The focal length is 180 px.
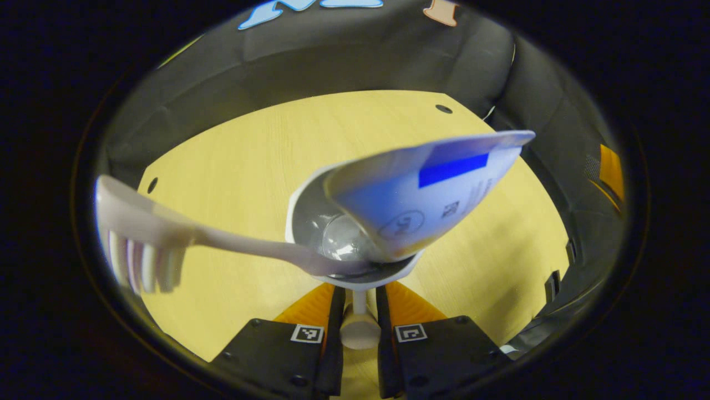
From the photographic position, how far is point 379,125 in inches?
14.44

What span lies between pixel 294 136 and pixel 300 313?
1.175 feet

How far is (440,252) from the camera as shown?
239 mm

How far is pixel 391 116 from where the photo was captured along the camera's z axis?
39.0cm

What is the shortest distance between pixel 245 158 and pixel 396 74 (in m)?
0.527

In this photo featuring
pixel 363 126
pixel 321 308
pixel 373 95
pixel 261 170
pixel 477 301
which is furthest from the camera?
pixel 373 95

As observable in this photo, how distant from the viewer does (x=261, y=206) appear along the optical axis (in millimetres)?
257

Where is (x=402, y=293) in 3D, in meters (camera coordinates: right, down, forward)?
(0.035, 0.073, 0.110)

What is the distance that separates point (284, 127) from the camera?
354mm

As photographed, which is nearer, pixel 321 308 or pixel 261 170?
pixel 321 308

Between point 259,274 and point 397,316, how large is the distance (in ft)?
0.680

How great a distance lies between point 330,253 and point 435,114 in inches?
20.06

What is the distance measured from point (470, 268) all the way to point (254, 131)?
1.801 ft

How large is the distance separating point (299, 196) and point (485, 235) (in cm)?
31.4

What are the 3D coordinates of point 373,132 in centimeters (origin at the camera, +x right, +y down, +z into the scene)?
(4.1, -17.3, 35.3)

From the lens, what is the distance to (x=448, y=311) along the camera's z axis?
19.0 cm

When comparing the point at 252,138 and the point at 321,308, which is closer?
the point at 321,308

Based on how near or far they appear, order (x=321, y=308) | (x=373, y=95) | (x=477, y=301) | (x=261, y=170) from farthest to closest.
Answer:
(x=373, y=95) → (x=261, y=170) → (x=477, y=301) → (x=321, y=308)

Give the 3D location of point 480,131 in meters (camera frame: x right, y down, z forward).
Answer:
(0.391, -0.254, 0.406)

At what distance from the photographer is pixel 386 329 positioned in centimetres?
7.0

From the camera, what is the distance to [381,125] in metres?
0.367

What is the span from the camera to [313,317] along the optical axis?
81 millimetres

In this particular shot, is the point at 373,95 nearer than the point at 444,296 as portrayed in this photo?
No
